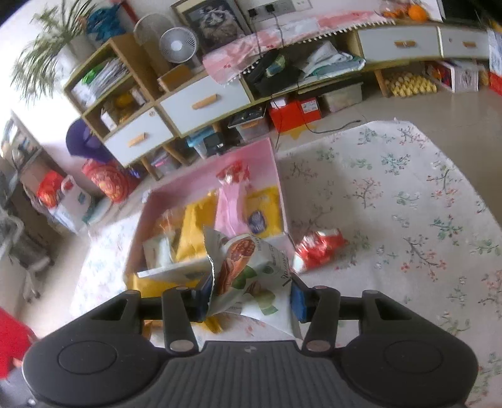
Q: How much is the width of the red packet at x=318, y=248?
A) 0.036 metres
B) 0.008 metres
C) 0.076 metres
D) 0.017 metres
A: A
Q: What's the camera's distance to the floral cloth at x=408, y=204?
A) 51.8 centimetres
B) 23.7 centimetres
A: B
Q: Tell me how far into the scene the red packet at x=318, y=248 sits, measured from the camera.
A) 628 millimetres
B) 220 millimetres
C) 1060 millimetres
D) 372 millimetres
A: B
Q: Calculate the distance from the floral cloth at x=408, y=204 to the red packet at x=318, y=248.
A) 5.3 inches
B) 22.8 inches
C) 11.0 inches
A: A
